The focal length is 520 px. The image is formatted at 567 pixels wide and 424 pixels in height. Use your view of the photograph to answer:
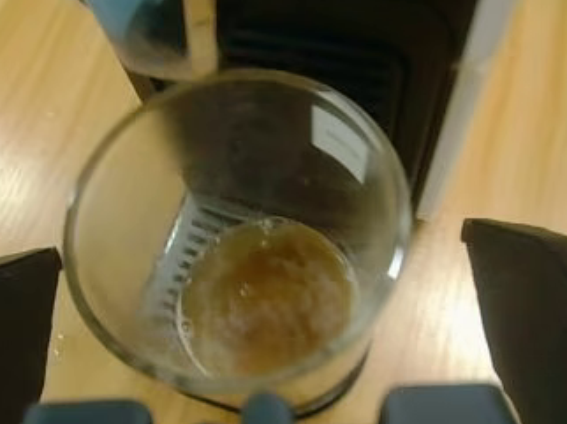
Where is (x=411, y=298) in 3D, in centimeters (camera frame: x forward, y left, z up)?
(20.6, -5.0, -3.4)

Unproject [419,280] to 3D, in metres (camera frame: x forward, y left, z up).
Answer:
(0.210, -0.055, -0.028)

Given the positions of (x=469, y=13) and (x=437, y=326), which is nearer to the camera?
(x=469, y=13)

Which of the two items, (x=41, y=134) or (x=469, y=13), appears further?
(x=41, y=134)

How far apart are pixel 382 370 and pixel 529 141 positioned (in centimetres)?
11.9

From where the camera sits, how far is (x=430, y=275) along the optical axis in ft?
0.690

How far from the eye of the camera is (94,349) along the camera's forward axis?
20.7 cm

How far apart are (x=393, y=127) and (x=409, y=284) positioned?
0.292ft

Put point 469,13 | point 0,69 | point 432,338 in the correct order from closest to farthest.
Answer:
point 469,13 → point 432,338 → point 0,69

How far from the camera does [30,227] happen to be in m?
0.237

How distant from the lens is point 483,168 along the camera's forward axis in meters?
0.231

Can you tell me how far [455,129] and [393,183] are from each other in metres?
0.061

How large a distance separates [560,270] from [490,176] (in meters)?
0.149

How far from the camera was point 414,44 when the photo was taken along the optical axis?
113 mm

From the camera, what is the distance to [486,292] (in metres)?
0.113

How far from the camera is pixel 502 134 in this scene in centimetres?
23.8

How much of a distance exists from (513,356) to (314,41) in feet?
0.253

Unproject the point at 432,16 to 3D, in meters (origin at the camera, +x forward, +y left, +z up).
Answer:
(0.106, -0.028, 0.036)

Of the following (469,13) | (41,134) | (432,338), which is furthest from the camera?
(41,134)

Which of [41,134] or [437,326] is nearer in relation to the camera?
[437,326]

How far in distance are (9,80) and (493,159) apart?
0.242m

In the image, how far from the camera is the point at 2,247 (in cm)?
23.3

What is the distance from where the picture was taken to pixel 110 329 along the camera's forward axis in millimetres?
99
